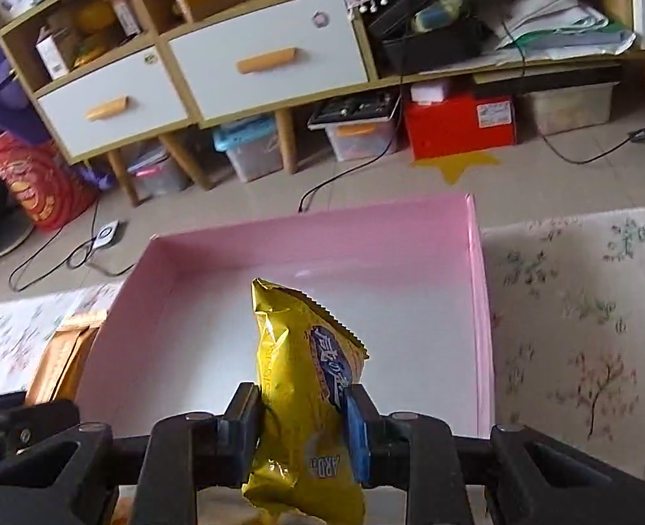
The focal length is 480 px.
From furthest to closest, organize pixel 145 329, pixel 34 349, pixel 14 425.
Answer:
pixel 34 349, pixel 145 329, pixel 14 425

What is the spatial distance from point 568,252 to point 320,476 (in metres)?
0.253

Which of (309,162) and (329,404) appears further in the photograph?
(309,162)

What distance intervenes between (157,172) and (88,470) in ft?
3.866

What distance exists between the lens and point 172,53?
890 mm

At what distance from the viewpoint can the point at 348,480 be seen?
4.86 inches

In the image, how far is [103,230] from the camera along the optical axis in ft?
3.856

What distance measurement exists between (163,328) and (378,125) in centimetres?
76.9

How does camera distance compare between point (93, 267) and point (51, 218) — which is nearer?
point (93, 267)

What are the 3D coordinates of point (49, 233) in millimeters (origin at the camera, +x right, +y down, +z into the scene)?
(-823, -94, 1304)

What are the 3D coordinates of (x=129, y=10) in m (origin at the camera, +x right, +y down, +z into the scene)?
(-0.440, -0.593, 0.959)

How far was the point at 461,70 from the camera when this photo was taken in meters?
0.859

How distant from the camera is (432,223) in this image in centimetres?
32.5

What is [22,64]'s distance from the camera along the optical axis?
92.9 centimetres

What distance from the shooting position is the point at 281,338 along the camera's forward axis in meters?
0.134

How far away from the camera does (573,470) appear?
0.072m

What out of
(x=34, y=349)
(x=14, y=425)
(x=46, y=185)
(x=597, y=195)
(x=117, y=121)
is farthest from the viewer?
(x=46, y=185)

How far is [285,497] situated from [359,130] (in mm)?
965

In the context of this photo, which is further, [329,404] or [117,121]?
[117,121]

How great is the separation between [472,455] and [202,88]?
987 mm

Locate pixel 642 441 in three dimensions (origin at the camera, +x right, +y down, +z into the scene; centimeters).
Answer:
(16.3, 8.8, 19.4)

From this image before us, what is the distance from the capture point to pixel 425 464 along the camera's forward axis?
3.01 inches

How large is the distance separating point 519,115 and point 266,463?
1.008 meters
